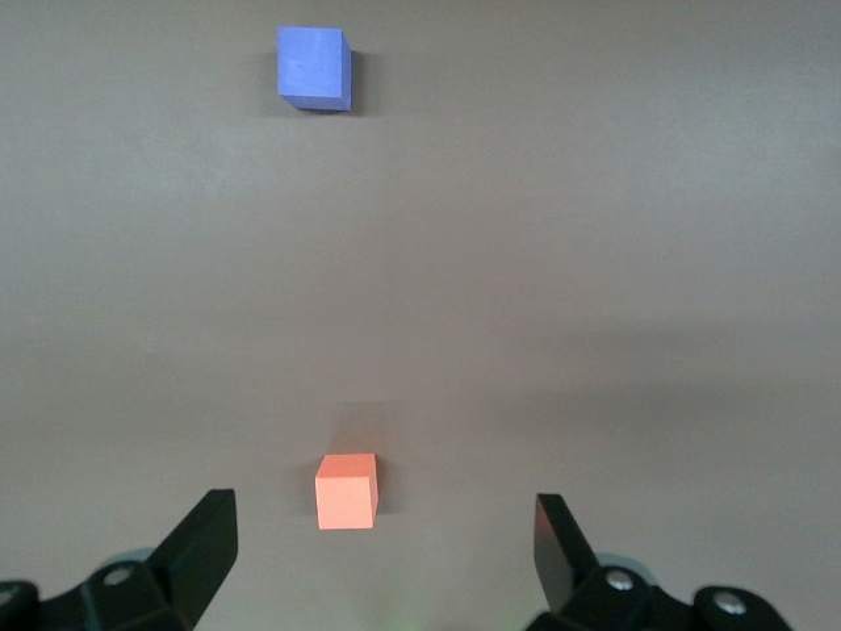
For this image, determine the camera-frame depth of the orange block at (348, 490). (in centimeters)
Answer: Looks like 56.2 centimeters.
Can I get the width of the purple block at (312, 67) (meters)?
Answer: The purple block at (312, 67): about 0.070 meters.
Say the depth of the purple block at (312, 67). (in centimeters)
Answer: The purple block at (312, 67) sits about 47.2 centimeters away.
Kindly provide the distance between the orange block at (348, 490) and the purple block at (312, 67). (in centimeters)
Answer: That's roughly 43.5 centimeters.
